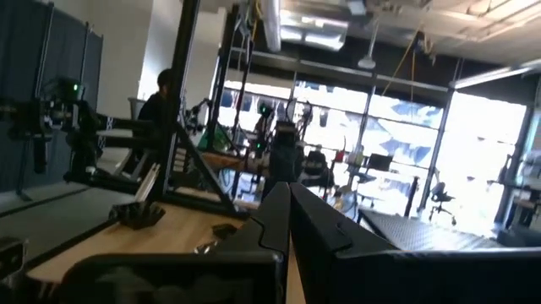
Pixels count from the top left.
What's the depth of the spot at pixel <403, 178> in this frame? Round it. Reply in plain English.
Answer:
The image puts the spot at pixel <403, 178> at a depth of 4.5 m.
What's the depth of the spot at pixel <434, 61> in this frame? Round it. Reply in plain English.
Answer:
The image puts the spot at pixel <434, 61> at a depth of 4.4 m.
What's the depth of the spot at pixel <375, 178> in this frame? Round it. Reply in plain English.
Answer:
The image puts the spot at pixel <375, 178> at a depth of 4.5 m.
